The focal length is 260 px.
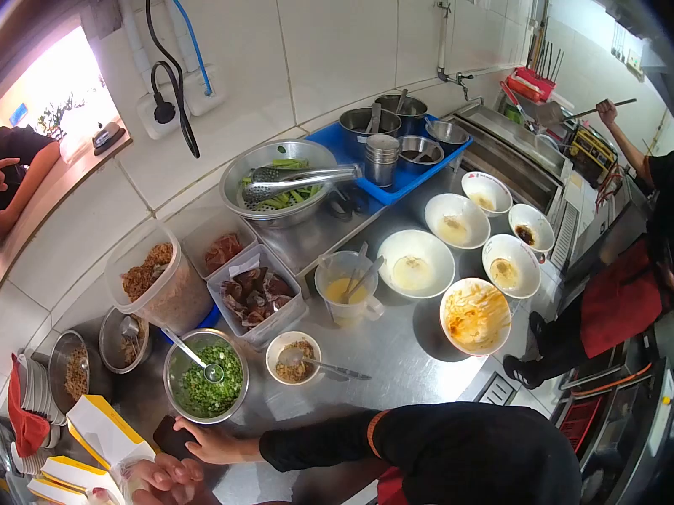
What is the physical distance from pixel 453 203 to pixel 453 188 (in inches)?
9.63

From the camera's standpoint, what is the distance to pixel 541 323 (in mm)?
1203

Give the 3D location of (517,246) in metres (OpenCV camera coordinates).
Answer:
(0.425, -0.014, 0.506)

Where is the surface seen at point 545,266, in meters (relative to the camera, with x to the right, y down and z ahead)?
(1.523, 0.100, 1.442)

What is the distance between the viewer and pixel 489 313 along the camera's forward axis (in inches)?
17.65

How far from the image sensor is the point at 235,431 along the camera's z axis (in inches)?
13.59

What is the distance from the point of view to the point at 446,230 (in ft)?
1.908

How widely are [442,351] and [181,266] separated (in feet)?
1.649

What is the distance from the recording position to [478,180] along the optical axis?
2.088ft

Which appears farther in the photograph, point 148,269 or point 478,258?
point 478,258

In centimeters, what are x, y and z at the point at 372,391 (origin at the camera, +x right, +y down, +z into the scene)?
(6.5, 24.4, 40.9)

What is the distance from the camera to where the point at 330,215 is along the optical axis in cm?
51.8

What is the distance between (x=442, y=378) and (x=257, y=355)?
1.156ft

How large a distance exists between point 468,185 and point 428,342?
44.7cm

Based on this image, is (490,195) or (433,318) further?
(490,195)

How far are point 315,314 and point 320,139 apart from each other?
411mm

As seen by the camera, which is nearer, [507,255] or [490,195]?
[507,255]

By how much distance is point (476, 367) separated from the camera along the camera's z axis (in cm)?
41.4

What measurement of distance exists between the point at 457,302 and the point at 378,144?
0.340 meters

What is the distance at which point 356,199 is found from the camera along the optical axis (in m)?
0.509

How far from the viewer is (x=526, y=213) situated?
57.2 cm
